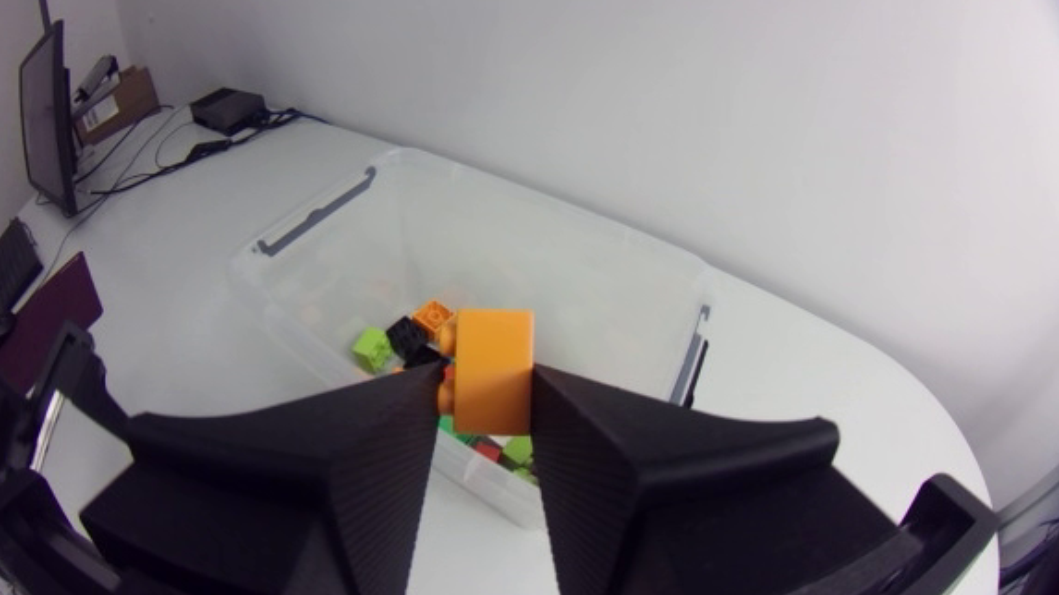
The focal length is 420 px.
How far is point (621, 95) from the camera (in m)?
0.460
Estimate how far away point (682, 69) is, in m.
0.397
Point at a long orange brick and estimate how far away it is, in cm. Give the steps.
Location: (492, 366)
Edges: (486, 309), (486, 433)
Span in pixels = 433 - 309 = 124 px
Actual span ≈ 3.1 cm
Distance = focal length · actual span / span in pixels = 420 · 3.1 / 124 = 10.5 cm
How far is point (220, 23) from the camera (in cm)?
82.9
